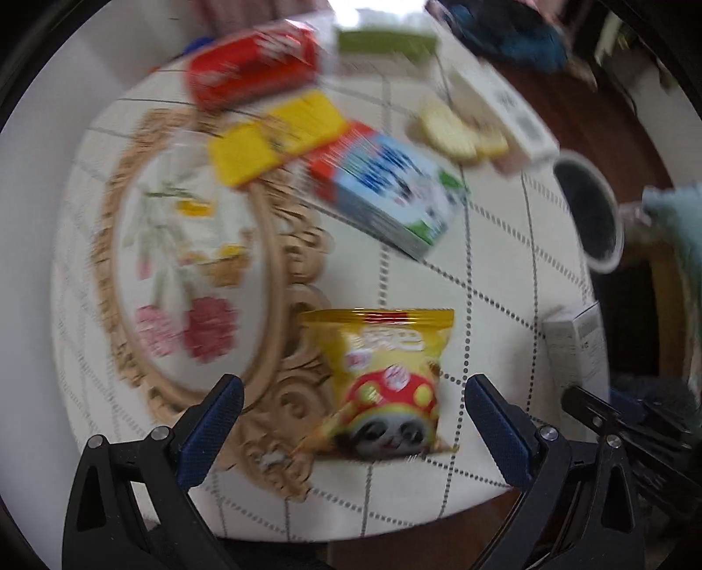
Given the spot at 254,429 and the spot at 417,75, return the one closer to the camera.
Pretty sure it's the spot at 254,429.

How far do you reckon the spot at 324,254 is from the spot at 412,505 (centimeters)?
That's roughly 15.7 centimetres.

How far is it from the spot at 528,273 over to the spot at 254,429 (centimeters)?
Close to 18.4 centimetres.

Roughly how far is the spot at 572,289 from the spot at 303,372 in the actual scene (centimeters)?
~17.9 centimetres

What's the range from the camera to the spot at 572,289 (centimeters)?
Its depth is about 13.6 centimetres.

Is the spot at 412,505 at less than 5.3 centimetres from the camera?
nope

